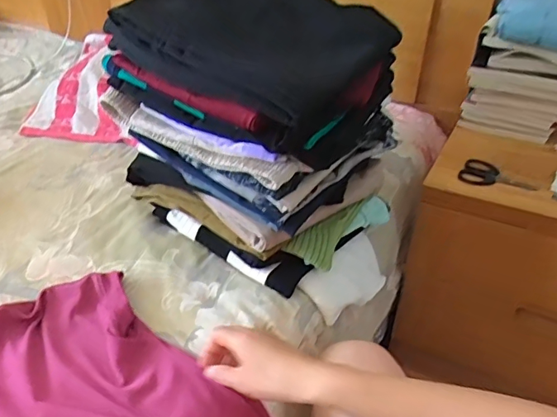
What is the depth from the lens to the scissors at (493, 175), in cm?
79.0
